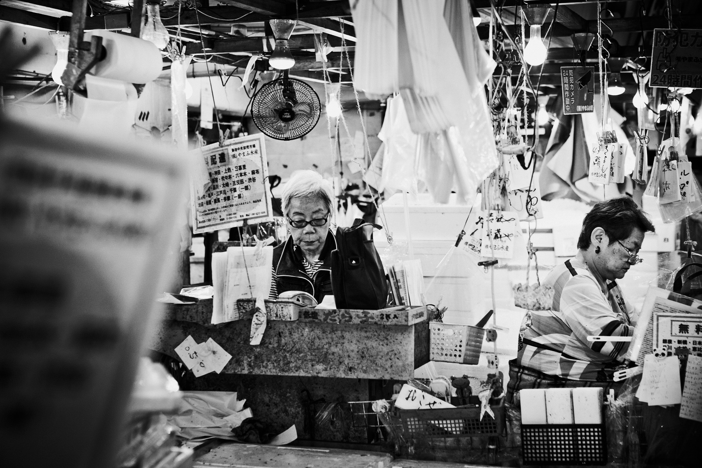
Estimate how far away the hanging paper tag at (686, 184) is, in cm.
489.1
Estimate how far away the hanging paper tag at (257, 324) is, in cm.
371.3
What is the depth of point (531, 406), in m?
3.314
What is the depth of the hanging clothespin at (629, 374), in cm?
336.9
